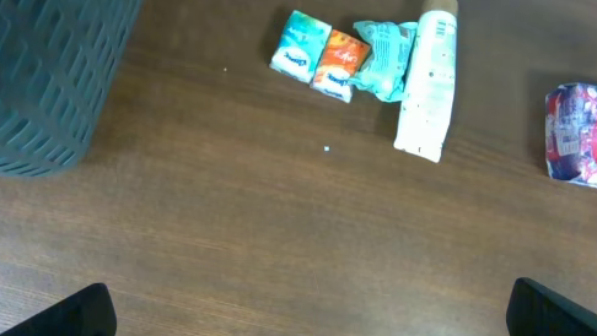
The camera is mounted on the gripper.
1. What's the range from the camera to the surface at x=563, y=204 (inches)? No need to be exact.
20 in
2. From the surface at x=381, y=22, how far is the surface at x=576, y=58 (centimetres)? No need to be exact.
32 cm
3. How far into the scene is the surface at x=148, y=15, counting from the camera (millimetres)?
467 mm
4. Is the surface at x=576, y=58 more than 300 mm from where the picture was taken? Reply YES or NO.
YES
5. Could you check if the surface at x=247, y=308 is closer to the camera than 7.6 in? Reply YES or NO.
NO
